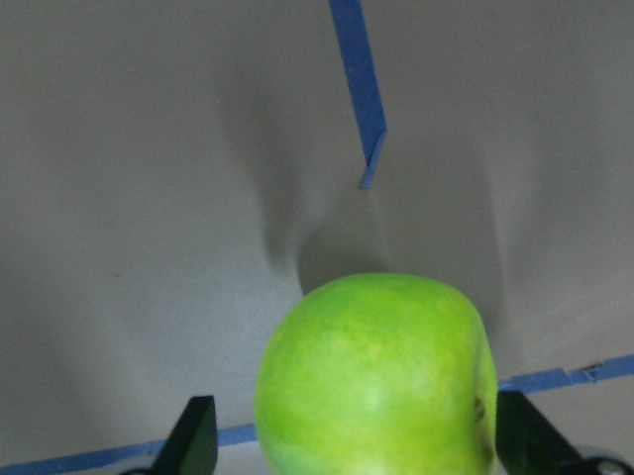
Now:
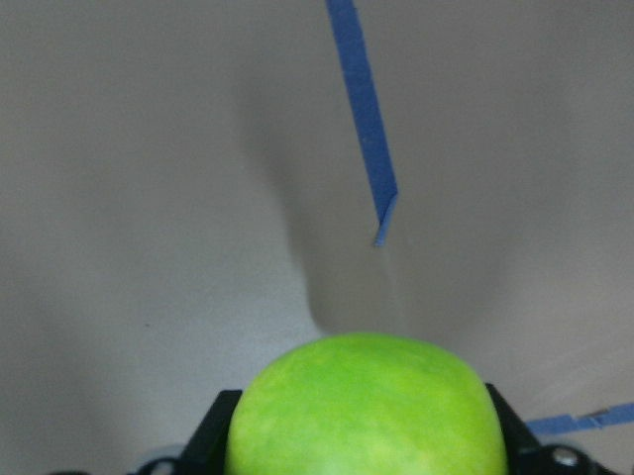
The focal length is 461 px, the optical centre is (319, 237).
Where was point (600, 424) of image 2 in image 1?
[594, 377]
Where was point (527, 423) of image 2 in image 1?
[518, 376]
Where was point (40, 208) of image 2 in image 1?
out of view
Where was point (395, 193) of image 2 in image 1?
[384, 130]
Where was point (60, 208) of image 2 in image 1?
[19, 146]
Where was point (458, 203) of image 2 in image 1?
[451, 140]
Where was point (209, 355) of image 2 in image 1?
[185, 308]
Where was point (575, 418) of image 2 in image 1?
[568, 372]
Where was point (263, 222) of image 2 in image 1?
[240, 161]
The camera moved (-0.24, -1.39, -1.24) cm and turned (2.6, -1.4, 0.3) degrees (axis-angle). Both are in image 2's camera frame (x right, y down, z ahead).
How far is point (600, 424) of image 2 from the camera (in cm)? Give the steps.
Same point in image 1: (594, 377)
Lens distortion: small
With the camera's turn undone = (594, 377) rotated by (-2.6, 1.4, -0.3) degrees = (615, 401)
Disparity in y = 401 - 424 = -23 px
Pixels from centre = 401 - 237 = 164 px
Depth = (focal length * move down - pixels from centre * move ahead) / disparity = (461 * (-1.39) - 164 * (-1.24)) / (-23) = (-640.79 - (-203.36)) / (-23) = -437.43 / (-23) = 19.0 cm
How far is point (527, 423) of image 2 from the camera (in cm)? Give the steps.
Same point in image 1: (518, 376)
Lens distortion: small
With the camera's turn undone = (518, 376) rotated by (-2.6, 1.4, -0.3) degrees = (535, 400)
Disparity in y = 400 - 423 = -23 px
Pixels from centre = 400 - 237 = 163 px
Depth = (focal length * move down - pixels from centre * move ahead) / disparity = (461 * (-1.39) - 163 * (-1.24)) / (-23) = (-640.79 - (-202.12)) / (-23) = -438.67 / (-23) = 19.1 cm
